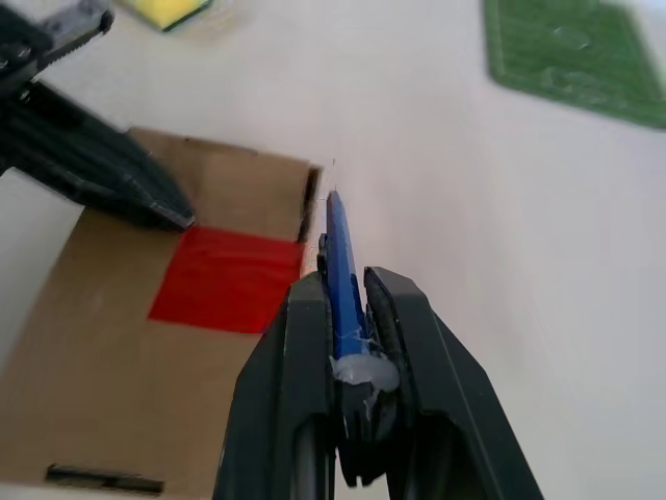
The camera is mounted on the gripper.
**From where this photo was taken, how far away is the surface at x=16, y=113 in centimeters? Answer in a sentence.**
From where the picture was taken, the surface at x=16, y=113 is about 15.7 centimetres away.

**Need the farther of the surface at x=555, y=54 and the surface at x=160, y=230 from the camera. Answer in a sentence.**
Out of the surface at x=555, y=54 and the surface at x=160, y=230, the one further from the camera is the surface at x=555, y=54.

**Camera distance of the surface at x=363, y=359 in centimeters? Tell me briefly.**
The scene depth at the surface at x=363, y=359 is 6.4 centimetres.

